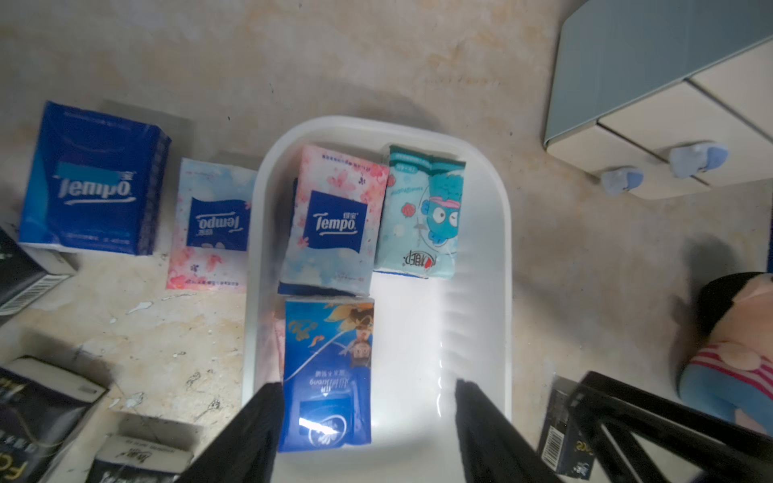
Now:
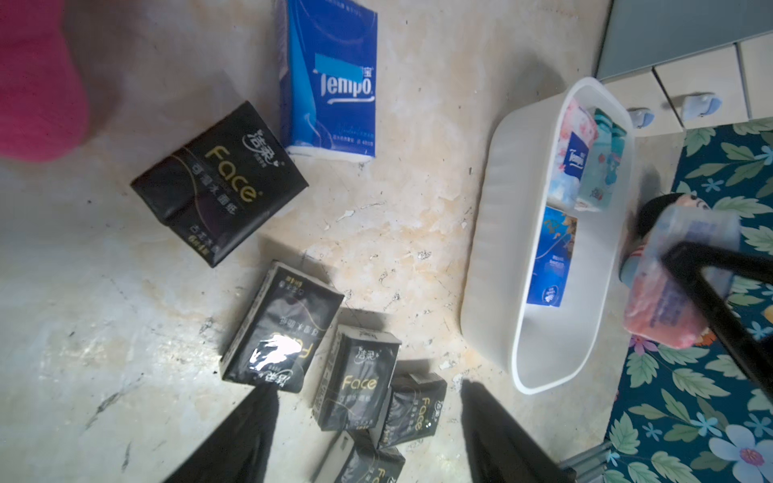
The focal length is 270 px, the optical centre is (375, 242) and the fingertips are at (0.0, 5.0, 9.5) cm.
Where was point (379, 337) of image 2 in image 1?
[148, 461]
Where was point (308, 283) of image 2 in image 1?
[33, 387]
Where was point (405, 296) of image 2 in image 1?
[229, 405]
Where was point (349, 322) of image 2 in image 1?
[138, 432]
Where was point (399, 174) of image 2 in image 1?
[218, 264]
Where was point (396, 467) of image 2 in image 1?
out of view
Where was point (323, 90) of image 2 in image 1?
[63, 193]
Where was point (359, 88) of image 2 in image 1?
[112, 190]
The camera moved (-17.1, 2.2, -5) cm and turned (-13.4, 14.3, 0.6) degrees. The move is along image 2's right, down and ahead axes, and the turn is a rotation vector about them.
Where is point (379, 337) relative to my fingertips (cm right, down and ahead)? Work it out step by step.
In image 1: (148, 461)
Lens distortion: small
Without the rotation = (148, 461) rotated by (13.4, -14.3, -0.6) degrees = (61, 415)
Shift in x = 61 − 379 = -318 px
Pixels from centre = 61 − 375 = -314 px
Depth = (focal length × move right − pixels from centre × move ahead) ÷ shift = (270 × (-17.1) − (-314) × (-5)) ÷ (-318) = (-4617 − 1570) ÷ (-318) = -6187 ÷ (-318) = 19.5 cm
Right of the camera ≈ 0.3 cm
Down from the camera ≈ 6.4 cm
Offset = (right, down, depth) − fingertips = (0.3, 6.4, 19.5) − (0.0, 5.0, 9.5) = (0.3, 1.4, 10.0) cm
Between the fingers? no
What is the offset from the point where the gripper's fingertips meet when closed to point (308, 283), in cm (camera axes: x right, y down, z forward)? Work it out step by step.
In image 1: (33, 387)
Lens distortion: small
Without the rotation = (33, 387) rotated by (13.4, -14.3, -0.6) degrees = (-154, 365)
Shift in x = -154 − 308 = -462 px
Pixels from centre = -154 − 375 = -529 px
Depth = (focal length × move right − pixels from centre × move ahead) ÷ shift = (270 × (-17.1) − (-529) × (-5)) ÷ (-462) = (-4617 − 2645) ÷ (-462) = -7262 ÷ (-462) = 15.7 cm
Right of the camera ≈ -3.9 cm
Down from the camera ≈ 2.2 cm
Offset = (right, down, depth) − fingertips = (-3.9, 2.2, 15.7) − (0.0, 5.0, 9.5) = (-3.9, -2.8, 6.2) cm
Between the fingers? no
